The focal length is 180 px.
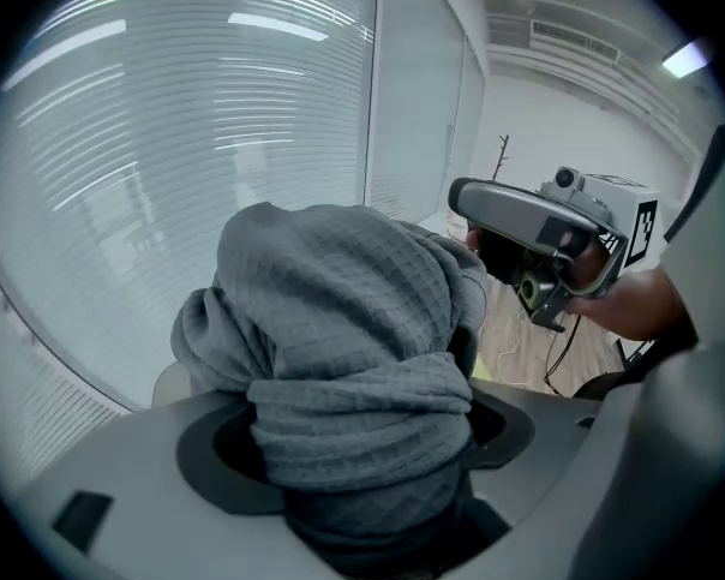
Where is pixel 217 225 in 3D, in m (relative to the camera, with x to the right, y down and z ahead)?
(-0.355, -0.159, 0.361)

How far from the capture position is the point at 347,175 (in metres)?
0.604

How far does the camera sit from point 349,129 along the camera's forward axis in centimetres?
49.4

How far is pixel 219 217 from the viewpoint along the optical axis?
355 mm

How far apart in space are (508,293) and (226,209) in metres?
2.642

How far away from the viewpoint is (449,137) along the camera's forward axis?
3.354ft

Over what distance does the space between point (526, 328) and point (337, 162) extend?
2.174 meters

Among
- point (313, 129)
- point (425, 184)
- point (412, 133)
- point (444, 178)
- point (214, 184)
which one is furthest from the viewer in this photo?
point (444, 178)

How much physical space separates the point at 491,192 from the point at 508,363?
1757mm

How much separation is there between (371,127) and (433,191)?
898mm

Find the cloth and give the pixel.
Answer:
[340,330]

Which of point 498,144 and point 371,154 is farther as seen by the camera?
point 498,144

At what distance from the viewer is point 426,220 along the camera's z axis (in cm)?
133.6

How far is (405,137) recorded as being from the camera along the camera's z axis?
70.0 cm

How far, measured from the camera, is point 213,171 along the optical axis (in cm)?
29.1

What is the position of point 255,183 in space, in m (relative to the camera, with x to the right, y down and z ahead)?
(-0.275, -0.274, 0.384)

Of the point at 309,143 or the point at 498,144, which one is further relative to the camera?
the point at 498,144

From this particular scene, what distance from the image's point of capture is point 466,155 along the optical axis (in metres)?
1.475
